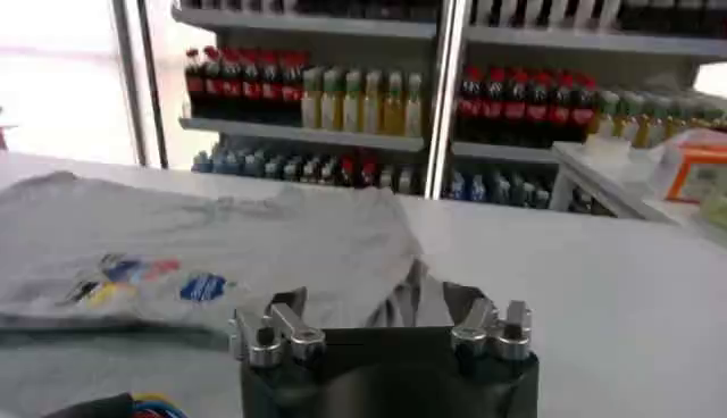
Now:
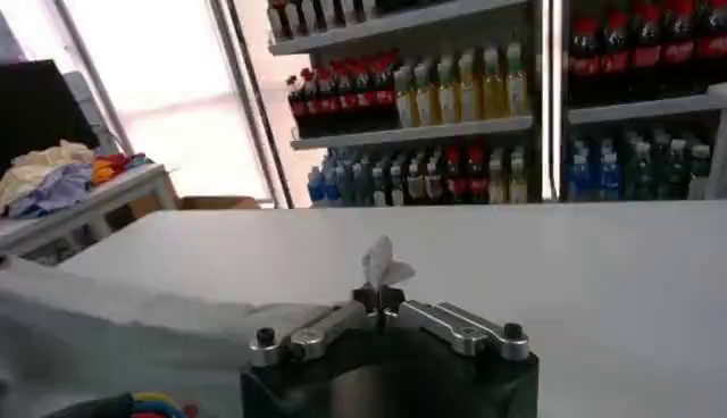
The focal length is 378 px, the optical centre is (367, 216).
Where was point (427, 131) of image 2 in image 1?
[327, 135]
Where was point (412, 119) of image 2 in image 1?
[315, 121]
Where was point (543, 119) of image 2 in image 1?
[431, 146]
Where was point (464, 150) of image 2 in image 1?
[358, 161]
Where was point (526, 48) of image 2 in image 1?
[425, 79]
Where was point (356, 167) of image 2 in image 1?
[249, 159]
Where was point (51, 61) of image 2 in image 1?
out of view
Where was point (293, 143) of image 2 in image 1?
[182, 121]
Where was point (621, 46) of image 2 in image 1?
[498, 97]
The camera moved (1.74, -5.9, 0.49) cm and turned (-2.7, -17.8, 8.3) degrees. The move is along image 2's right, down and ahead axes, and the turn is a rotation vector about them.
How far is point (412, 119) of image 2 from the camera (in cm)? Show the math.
Same point in image 1: (315, 121)
Lens distortion: small
Without the rotation = (315, 121) rotated by (2.7, 17.8, -8.3) degrees = (418, 102)
Parallax in y = 102 − 119 = -17 px
Pixels from centre = 102 − 216 = -114 px
Depth = (focal length × move down − pixels from centre × move ahead) ÷ parallax = (378 × (-5.9) − (-114) × 0.49) ÷ (-17) = (-2230.2 − (-55.86)) ÷ (-17) = -2174.34 ÷ (-17) = 127.9 cm
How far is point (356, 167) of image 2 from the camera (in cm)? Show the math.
Same point in image 1: (249, 159)
Lens distortion: small
Without the rotation = (249, 159) rotated by (2.7, 17.8, -8.3) degrees = (361, 152)
Parallax in y = 152 − 167 = -15 px
Pixels from centre = 152 − 216 = -64 px
Depth = (focal length × move down − pixels from centre × move ahead) ÷ parallax = (378 × (-5.9) − (-64) × 0.49) ÷ (-15) = (-2230.2 − (-31.36)) ÷ (-15) = -2198.84 ÷ (-15) = 146.6 cm
